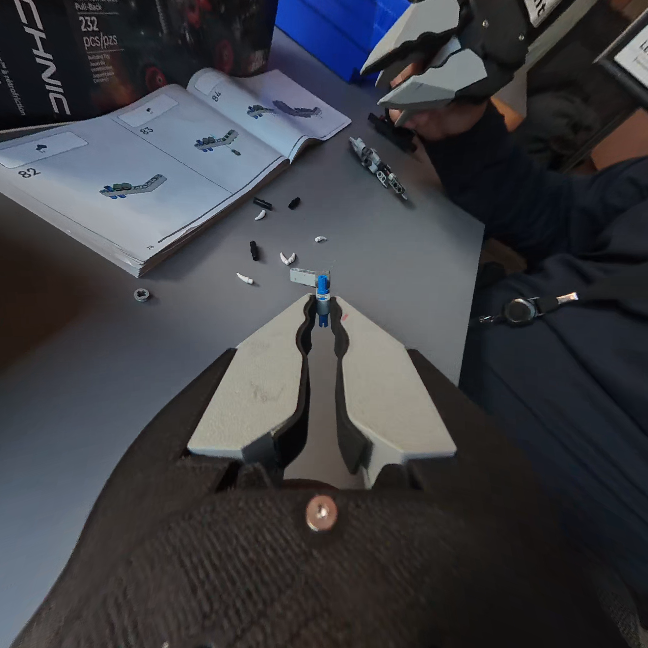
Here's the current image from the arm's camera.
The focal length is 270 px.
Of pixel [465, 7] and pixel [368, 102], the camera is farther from pixel [368, 102].
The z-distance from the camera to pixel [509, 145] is 35.0 cm.
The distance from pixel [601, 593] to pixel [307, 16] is 79.0 cm.
